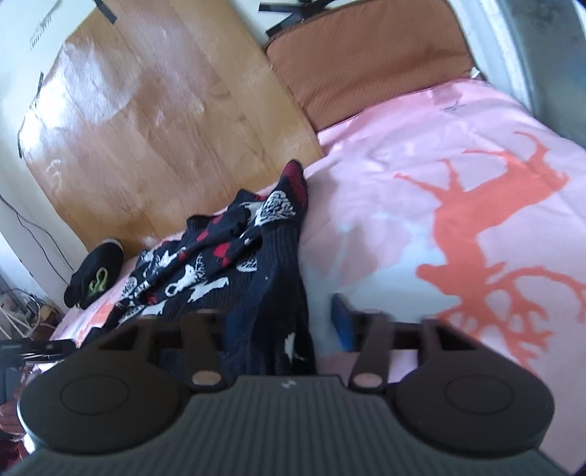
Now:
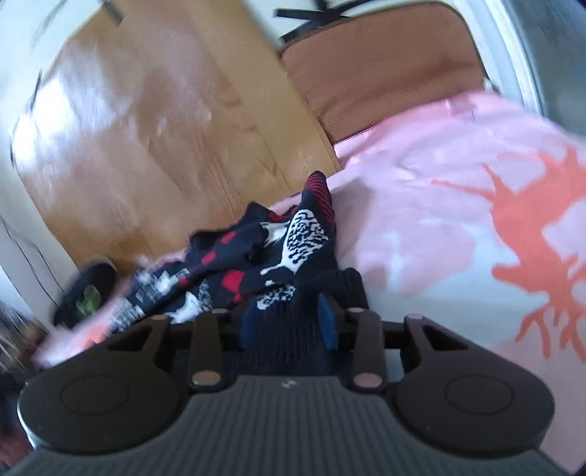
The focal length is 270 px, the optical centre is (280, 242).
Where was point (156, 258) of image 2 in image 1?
[160, 239]
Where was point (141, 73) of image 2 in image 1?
[137, 70]
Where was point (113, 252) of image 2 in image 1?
[121, 235]
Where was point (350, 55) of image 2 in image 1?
[333, 46]
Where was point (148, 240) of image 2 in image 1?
[151, 221]
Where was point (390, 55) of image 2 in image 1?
[374, 45]
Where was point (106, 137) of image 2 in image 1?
[108, 130]
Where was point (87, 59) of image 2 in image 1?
[85, 58]
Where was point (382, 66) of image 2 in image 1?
[365, 57]
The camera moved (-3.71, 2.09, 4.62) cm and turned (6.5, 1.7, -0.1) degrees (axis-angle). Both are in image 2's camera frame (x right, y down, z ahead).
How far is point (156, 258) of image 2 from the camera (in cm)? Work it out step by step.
Match in image 1: (160, 239)
Lens distortion: too large to triangulate
Depth by eye ≈ 56.5 cm
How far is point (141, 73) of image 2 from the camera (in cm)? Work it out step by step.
Match in image 1: (137, 70)
Lens distortion: too large to triangulate
Depth by eye ≈ 38.6 cm
